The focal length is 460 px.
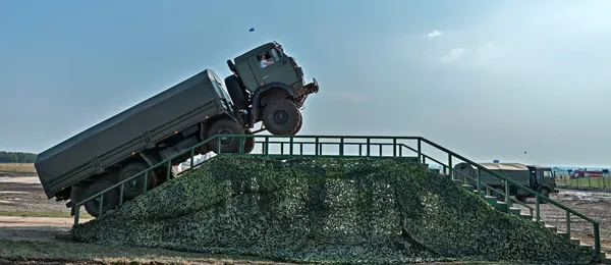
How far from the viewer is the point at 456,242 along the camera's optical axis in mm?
11219

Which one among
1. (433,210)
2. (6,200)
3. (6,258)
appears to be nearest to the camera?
(6,258)

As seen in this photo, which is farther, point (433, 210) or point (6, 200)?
point (6, 200)

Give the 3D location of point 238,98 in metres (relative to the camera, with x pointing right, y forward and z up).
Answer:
(-2.18, 15.09, 1.12)

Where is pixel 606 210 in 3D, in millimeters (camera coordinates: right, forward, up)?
(16438, 25203, -4255)

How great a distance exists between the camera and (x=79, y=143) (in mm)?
13836

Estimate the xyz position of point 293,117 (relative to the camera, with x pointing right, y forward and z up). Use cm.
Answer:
(-36, 1438, 46)

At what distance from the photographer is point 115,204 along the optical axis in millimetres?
14328

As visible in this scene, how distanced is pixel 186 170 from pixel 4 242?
4.67 m

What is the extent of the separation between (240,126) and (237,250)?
4.36 m

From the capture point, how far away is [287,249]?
445 inches

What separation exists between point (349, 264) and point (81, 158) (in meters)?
8.88

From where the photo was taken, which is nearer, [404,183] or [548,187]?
[404,183]

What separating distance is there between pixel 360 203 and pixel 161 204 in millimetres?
5340

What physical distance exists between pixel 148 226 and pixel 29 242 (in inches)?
110

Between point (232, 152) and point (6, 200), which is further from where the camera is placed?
point (6, 200)

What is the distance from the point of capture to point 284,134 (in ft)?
47.4

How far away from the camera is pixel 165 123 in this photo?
1392 centimetres

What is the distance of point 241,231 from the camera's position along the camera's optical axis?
11.7 meters

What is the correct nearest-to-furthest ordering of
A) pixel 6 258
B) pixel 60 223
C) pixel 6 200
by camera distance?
pixel 6 258 → pixel 60 223 → pixel 6 200

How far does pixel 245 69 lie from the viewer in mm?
14688

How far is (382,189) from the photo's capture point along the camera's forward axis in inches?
472

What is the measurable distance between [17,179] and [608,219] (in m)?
54.2
